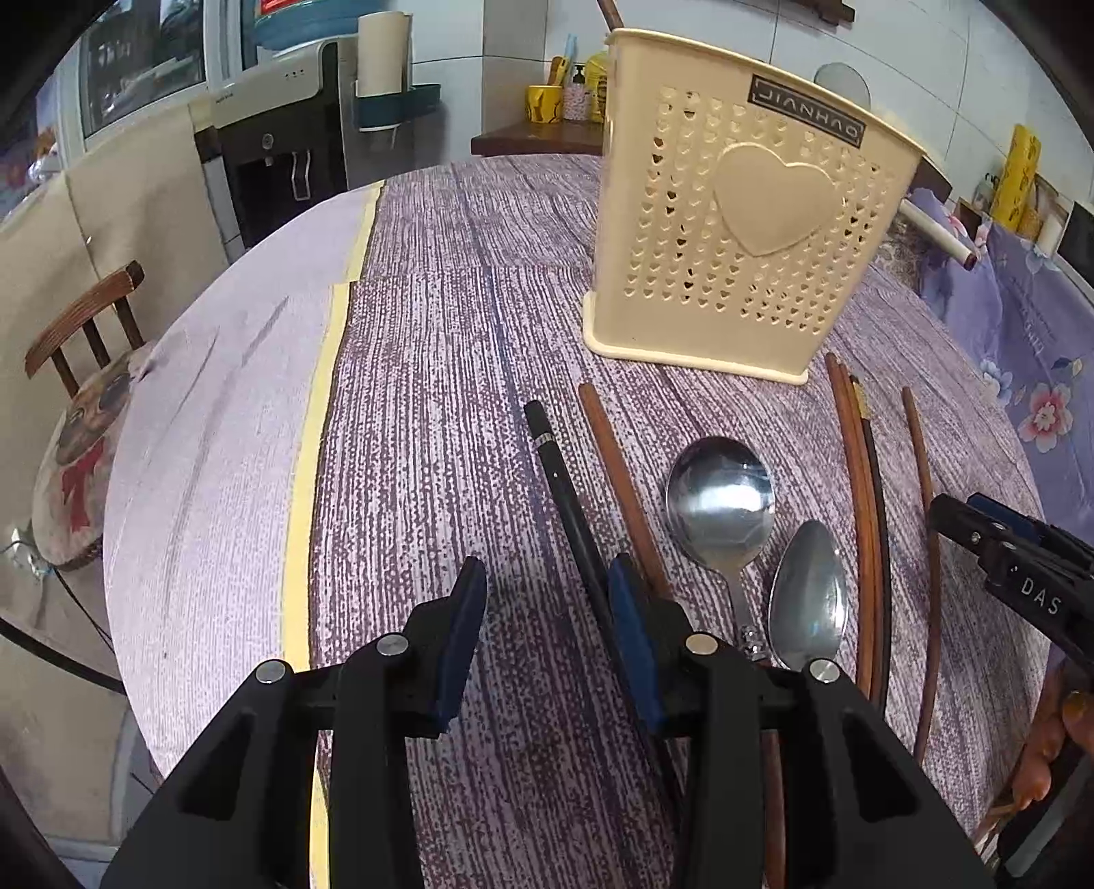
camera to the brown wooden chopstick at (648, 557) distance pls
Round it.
about 14 centimeters
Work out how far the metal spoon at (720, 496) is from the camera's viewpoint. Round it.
about 13 centimeters
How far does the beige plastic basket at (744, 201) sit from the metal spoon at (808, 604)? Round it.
about 15 centimeters
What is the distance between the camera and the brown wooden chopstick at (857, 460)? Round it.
about 17 centimeters
